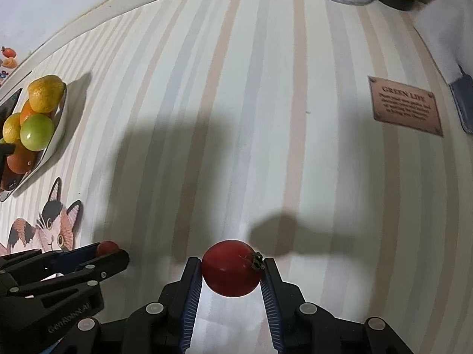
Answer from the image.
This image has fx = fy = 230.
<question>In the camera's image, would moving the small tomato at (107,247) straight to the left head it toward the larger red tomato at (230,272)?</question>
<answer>No</answer>
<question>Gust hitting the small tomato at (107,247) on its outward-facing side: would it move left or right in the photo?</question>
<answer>Right</answer>
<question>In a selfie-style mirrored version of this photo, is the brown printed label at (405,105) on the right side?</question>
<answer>No</answer>
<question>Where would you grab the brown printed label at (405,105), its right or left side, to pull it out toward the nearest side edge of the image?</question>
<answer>Right</answer>
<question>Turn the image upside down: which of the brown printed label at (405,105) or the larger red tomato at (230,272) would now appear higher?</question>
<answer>The larger red tomato</answer>
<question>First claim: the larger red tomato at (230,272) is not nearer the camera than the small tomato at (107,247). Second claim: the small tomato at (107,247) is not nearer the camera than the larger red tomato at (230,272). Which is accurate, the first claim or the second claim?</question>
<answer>The second claim</answer>
